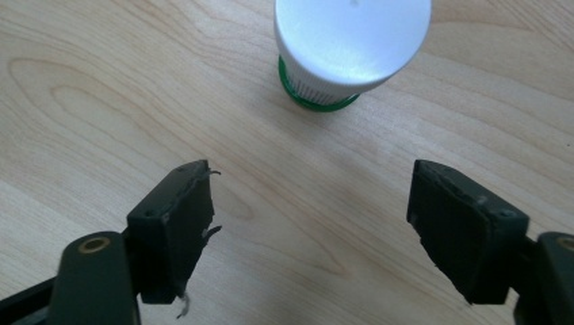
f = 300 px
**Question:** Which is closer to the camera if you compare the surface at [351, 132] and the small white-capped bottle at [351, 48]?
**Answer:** The small white-capped bottle at [351, 48] is closer.

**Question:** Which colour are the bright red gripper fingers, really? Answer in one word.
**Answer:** Black

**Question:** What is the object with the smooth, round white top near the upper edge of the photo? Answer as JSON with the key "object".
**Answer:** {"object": "small container with a white lid"}

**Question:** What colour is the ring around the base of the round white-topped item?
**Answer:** The ring around its base is green.

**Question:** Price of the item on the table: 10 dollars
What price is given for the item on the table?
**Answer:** 10 dollars

